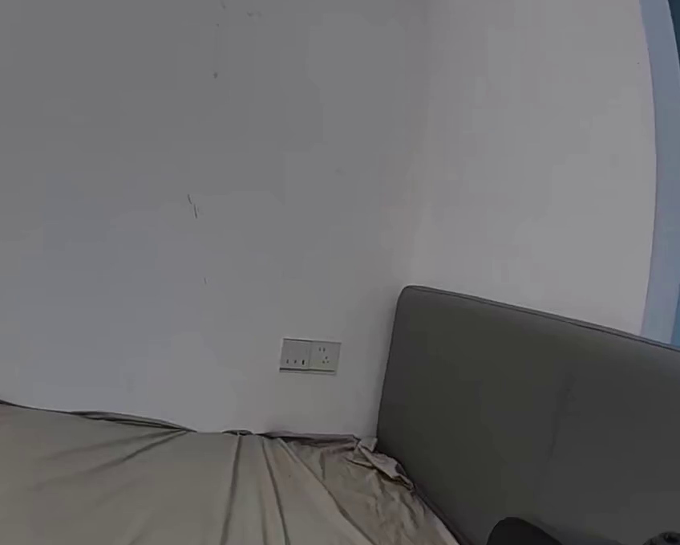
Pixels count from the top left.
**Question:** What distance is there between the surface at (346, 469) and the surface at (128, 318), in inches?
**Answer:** Approx. 29.1 inches.

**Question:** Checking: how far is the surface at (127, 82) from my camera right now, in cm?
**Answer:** Approx. 113.1 centimetres.

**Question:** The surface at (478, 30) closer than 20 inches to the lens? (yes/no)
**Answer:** No.

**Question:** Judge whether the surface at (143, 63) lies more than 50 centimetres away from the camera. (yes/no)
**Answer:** Yes.

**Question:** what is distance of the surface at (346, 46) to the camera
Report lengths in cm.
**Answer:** Approx. 133.1 centimetres.

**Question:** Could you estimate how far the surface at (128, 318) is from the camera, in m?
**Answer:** Approx. 1.177 metres.

